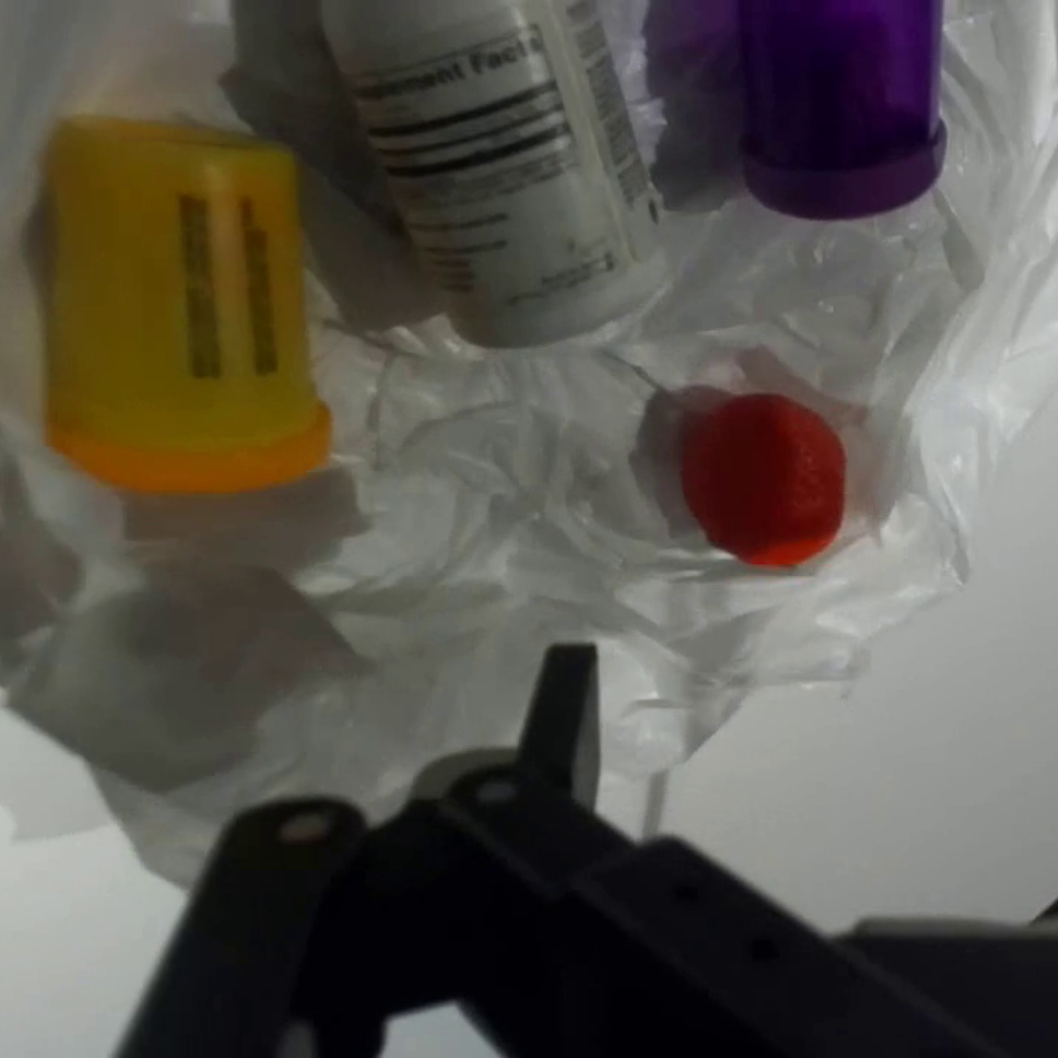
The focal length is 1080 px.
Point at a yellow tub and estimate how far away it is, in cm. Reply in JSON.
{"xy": [178, 287], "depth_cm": 17.8}
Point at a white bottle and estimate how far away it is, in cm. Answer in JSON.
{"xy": [507, 178], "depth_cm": 18.3}
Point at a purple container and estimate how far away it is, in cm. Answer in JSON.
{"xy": [841, 103], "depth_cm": 22.5}
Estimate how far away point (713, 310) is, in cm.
26.8
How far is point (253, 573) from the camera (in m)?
0.23
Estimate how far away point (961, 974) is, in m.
0.09
